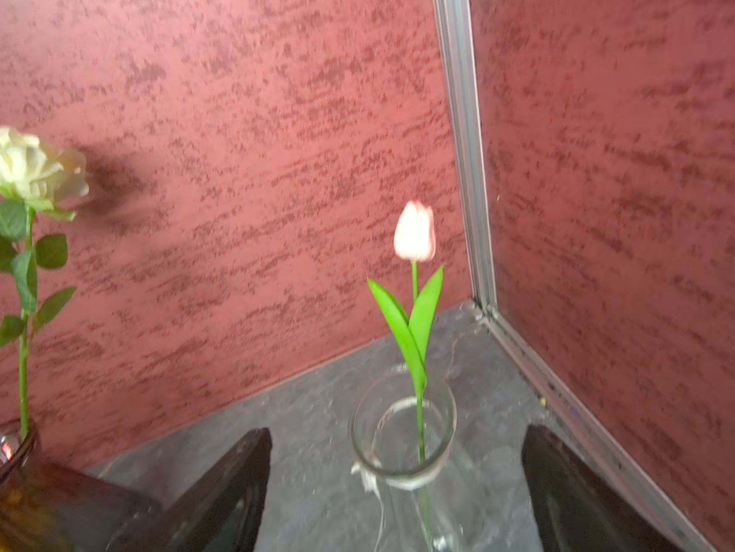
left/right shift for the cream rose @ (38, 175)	324 mm to the left
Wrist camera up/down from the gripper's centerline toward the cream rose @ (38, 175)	up
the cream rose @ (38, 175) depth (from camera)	280 mm
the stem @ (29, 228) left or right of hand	left
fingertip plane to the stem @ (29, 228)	217 mm
